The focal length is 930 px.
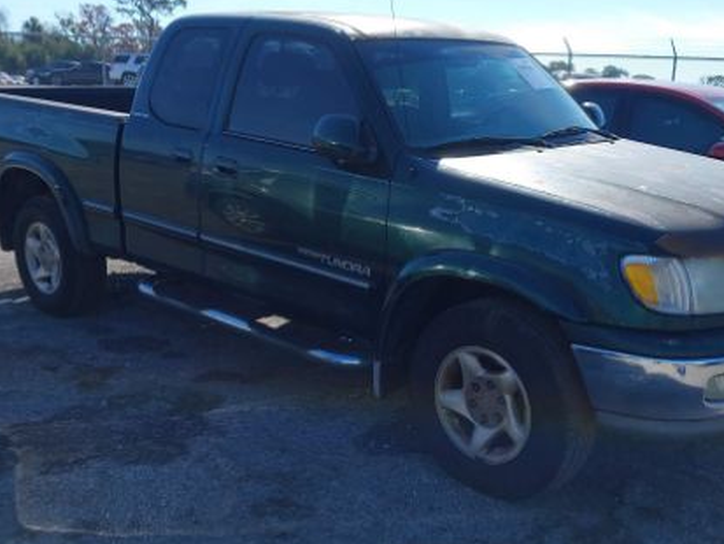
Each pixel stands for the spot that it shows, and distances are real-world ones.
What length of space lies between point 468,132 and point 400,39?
630 mm

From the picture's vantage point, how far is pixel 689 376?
3.26 m

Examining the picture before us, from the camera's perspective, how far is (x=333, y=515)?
3.70 m

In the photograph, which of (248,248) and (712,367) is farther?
(248,248)

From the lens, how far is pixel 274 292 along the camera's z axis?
464cm

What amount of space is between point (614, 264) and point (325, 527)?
4.92 ft

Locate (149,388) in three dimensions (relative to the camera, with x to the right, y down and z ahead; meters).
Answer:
(-1.14, 0.63, 5.05)

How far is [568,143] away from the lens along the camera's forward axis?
15.0 feet

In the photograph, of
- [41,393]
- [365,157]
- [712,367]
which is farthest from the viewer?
[41,393]

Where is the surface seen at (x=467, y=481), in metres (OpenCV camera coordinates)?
(0.44, 0.88, 3.89)

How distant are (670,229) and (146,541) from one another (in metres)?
2.26

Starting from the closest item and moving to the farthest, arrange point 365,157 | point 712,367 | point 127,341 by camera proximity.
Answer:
1. point 712,367
2. point 365,157
3. point 127,341

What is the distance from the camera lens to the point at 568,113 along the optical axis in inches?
194

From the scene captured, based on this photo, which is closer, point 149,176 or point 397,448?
point 397,448

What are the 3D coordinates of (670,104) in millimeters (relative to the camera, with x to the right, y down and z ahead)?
(2482, -1347, 7361)

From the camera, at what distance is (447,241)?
3759 millimetres

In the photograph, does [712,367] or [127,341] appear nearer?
[712,367]

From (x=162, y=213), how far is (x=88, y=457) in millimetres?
1566

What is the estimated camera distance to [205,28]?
519 centimetres

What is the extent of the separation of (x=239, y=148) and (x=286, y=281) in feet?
2.39

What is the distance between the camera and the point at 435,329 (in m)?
3.90

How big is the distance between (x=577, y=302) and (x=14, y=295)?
4.89 m

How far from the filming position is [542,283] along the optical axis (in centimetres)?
345
